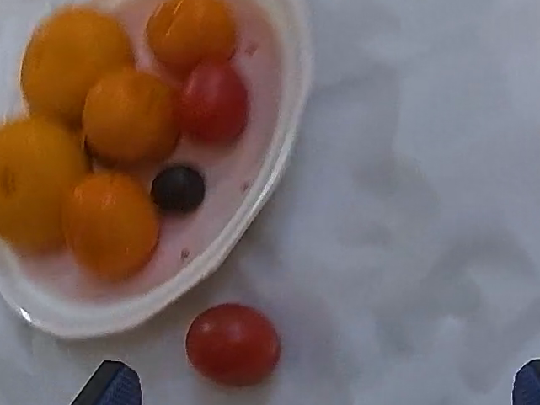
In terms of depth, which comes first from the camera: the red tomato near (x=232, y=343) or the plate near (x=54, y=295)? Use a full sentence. Of the red tomato near (x=232, y=343) and the plate near (x=54, y=295), the camera is closer to the red tomato.
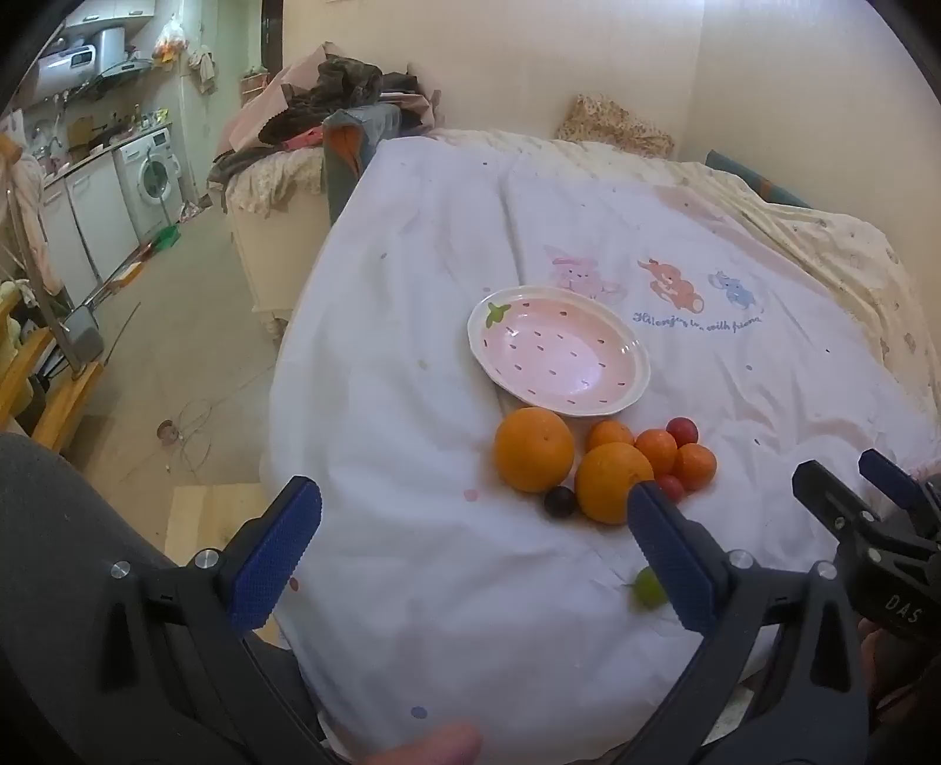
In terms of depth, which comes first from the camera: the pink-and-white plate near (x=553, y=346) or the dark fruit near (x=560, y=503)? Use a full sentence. Of the pink-and-white plate near (x=553, y=346) and the dark fruit near (x=560, y=503), the camera is closer to the dark fruit.
